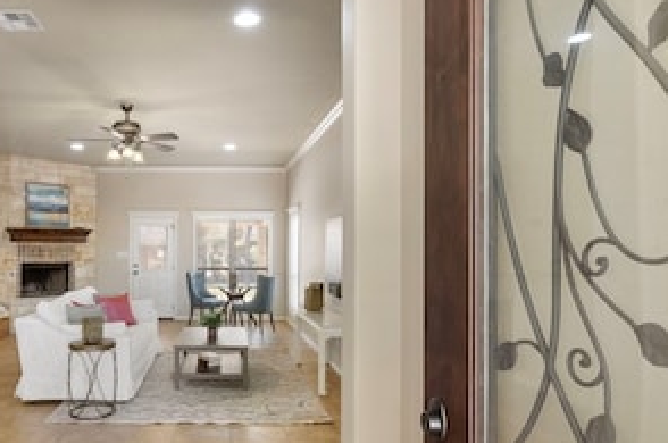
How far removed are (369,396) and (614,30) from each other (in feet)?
5.02

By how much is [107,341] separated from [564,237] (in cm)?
403

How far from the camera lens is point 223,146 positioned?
7.84 m

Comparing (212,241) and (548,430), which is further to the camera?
(212,241)

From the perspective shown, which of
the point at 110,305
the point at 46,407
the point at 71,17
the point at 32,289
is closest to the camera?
the point at 71,17

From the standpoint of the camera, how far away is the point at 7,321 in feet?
23.5

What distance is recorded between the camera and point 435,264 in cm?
106

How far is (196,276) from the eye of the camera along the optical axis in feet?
29.4

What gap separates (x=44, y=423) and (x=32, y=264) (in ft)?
16.9

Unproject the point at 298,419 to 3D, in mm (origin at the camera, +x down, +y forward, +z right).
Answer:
(1511, 4136, -313)

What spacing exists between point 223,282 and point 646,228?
370 inches

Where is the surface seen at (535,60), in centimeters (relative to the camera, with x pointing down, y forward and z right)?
(-24, 90, 28)

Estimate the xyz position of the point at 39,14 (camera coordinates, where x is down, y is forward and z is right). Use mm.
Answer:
(-1310, 3258, -1887)

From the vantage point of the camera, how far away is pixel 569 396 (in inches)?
32.4

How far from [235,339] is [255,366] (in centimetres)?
71

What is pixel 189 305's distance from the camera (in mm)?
9353

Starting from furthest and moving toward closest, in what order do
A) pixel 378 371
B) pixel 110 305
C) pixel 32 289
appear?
pixel 32 289
pixel 110 305
pixel 378 371

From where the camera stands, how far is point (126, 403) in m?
4.27

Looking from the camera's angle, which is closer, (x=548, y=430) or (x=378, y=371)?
(x=548, y=430)

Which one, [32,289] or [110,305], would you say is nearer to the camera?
[110,305]

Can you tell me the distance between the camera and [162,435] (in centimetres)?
363

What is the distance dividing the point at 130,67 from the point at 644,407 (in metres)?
4.39

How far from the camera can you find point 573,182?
83cm
